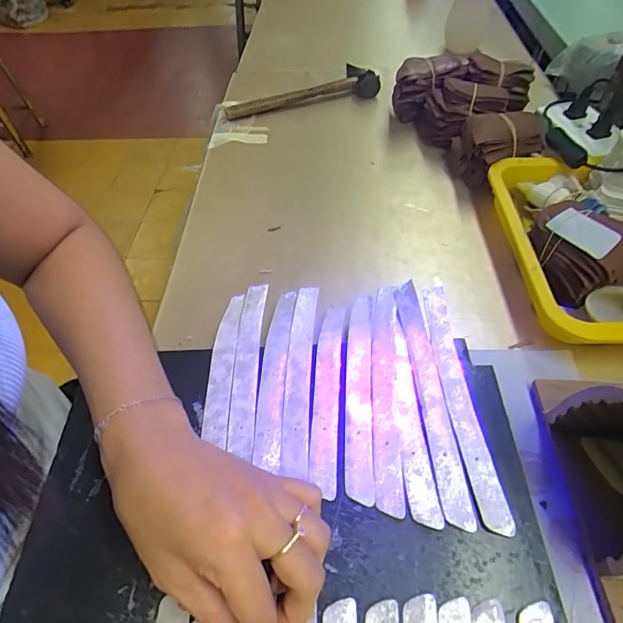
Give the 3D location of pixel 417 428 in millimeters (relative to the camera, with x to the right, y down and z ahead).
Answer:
(74, 82, 297)

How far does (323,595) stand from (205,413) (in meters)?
0.14

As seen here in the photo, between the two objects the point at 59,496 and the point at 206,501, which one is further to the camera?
the point at 59,496

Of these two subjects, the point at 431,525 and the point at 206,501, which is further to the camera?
the point at 431,525

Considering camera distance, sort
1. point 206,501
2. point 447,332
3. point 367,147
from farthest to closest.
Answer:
point 367,147 → point 447,332 → point 206,501

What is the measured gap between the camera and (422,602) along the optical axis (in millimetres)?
235

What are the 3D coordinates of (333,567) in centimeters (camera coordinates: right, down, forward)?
(1.3, 14.8, 24.9)

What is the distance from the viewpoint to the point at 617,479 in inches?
11.83

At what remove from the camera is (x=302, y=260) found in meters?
0.47

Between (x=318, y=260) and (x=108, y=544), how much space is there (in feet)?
1.03

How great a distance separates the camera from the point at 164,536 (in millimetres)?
205

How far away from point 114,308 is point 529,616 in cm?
31.3

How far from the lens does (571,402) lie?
0.960ft

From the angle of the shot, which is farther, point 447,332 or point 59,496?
point 447,332

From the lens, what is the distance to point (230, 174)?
1.925 ft

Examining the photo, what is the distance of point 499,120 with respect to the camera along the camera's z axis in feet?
1.68

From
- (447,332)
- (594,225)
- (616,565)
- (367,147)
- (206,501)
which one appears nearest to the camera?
(206,501)

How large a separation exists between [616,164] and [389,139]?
0.28 meters

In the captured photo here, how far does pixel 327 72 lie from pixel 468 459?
0.70 meters

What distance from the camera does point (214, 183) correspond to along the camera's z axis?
0.57m

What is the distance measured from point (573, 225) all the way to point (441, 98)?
10.64 inches

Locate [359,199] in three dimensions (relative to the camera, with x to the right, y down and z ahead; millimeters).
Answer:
(59, -139, 531)

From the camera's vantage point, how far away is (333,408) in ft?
1.01
